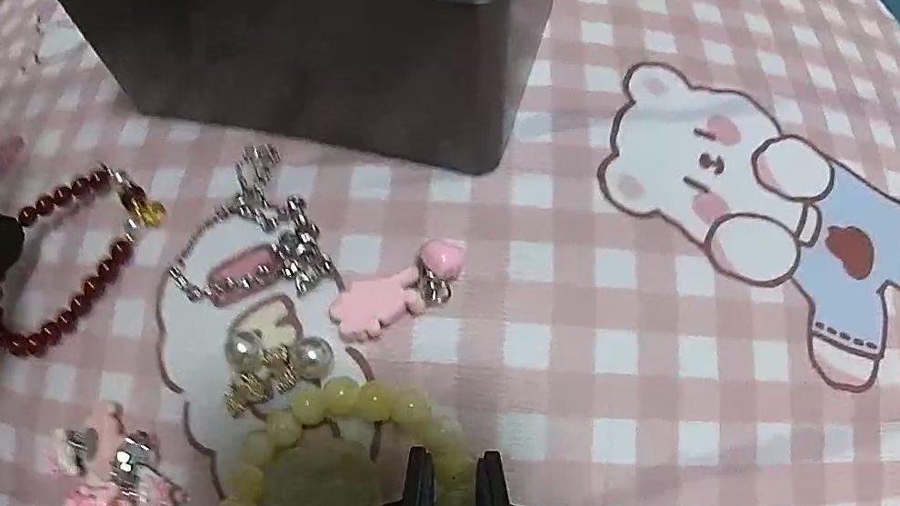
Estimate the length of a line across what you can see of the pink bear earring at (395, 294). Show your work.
Actual size: about 3.9 cm
Edges: (338, 326), (465, 256)
Size in pixels = sqrt((465 - 338)^2 + (326 - 256)^2) = 145 px
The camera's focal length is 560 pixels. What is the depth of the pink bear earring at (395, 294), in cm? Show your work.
Depth = focal length * actual size / size in pixels = 560 * 3.9 / 145 = 15.1 cm
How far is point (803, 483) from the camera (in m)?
0.13
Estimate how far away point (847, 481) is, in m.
0.13
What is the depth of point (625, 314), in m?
0.15
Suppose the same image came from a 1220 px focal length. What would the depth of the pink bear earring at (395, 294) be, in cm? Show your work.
Depth = focal length * actual size / size in pixels = 1220 * 3.9 / 145 = 32.8 cm
